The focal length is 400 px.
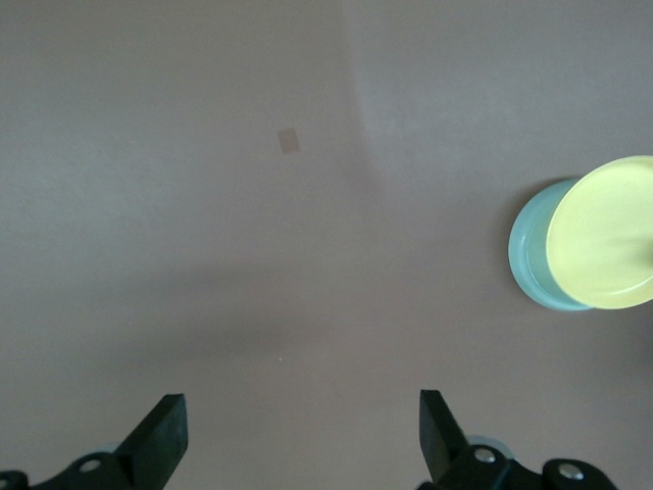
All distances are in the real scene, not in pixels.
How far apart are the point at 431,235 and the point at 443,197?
53mm

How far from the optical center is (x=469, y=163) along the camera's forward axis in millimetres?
523

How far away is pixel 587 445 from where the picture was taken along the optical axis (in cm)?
57.9

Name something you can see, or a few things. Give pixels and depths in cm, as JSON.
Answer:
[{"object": "yellow plate", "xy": [607, 235], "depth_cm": 45.3}, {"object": "green plate", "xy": [525, 255], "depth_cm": 51.3}]

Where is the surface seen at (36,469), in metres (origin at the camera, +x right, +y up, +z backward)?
(-0.449, -0.336, -0.602)

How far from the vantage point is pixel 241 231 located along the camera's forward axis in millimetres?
541

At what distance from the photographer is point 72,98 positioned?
1.703 ft

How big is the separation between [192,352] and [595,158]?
61.4 cm

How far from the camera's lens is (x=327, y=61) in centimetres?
50.7

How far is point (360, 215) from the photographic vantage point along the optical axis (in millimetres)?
535

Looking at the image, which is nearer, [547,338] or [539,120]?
[539,120]

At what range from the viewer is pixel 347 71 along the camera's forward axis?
1.666 feet

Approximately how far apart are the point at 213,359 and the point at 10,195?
0.360 m

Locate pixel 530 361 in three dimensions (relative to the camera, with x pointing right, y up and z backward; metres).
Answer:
(0.287, -0.161, -0.562)

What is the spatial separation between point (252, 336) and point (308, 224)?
0.590 ft

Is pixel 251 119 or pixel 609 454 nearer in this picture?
pixel 251 119

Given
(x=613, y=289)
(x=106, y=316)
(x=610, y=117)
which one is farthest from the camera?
(x=106, y=316)

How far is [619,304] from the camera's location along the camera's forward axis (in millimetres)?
460
